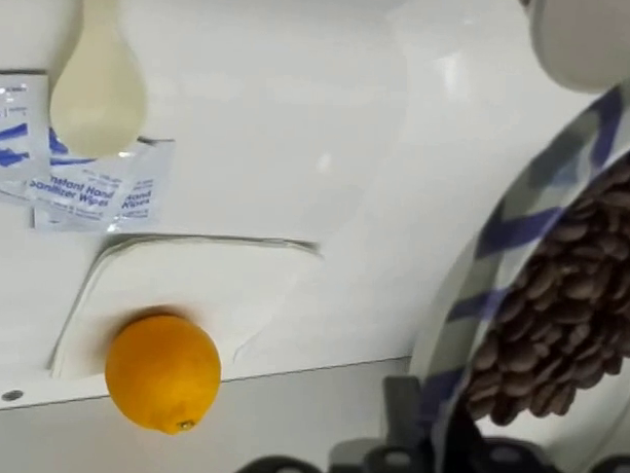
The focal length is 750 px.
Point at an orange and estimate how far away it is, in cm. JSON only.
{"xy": [163, 359], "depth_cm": 39.9}
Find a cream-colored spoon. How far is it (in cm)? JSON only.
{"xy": [99, 92], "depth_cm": 27.0}
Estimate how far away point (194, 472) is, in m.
0.48
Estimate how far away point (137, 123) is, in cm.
28.8
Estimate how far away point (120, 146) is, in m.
0.29
